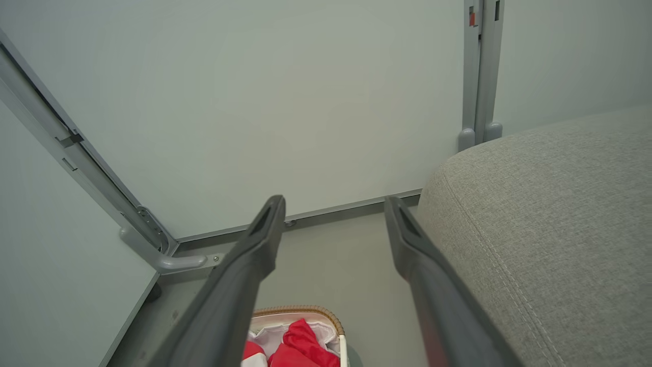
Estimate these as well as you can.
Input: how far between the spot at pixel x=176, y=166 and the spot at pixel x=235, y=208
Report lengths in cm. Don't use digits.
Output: twenty centimetres
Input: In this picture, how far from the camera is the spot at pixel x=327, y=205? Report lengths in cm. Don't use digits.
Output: seventy-seven centimetres
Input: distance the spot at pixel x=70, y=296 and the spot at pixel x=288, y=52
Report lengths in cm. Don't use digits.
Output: seventy-one centimetres
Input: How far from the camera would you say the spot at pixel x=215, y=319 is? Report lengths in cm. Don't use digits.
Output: six centimetres
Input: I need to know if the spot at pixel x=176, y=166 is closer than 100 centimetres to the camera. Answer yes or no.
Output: yes
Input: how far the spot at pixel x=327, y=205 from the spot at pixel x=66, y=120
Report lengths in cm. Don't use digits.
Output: seventy-two centimetres
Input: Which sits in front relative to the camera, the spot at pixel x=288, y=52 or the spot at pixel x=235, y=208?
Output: the spot at pixel x=288, y=52
